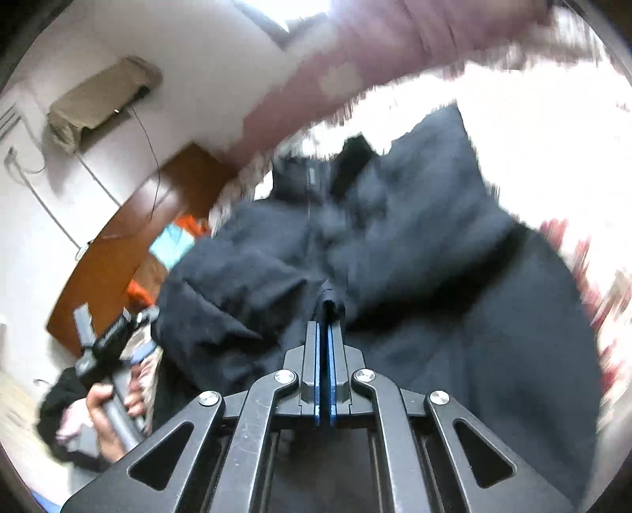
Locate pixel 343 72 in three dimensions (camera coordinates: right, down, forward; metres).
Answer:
(0.114, -0.888, 0.842)

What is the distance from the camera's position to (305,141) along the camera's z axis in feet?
2.873

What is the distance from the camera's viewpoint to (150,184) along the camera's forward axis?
107.2cm

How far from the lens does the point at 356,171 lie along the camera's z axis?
334 mm

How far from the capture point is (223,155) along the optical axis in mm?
1428

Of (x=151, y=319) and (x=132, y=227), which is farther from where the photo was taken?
(x=132, y=227)

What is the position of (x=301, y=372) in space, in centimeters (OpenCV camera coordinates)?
(-0.6, 3.8, 8.2)

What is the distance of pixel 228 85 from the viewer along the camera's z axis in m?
1.011

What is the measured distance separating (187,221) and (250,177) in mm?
401

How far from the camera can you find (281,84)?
0.970 m

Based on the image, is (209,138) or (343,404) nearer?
(343,404)

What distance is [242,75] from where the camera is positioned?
954mm

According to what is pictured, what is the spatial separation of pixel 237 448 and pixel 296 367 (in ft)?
0.137

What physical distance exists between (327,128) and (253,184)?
19.62 inches

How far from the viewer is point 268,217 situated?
1.252ft

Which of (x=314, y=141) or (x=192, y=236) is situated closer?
(x=314, y=141)

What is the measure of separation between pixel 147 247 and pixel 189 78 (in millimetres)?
1045

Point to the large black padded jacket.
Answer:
(414, 252)
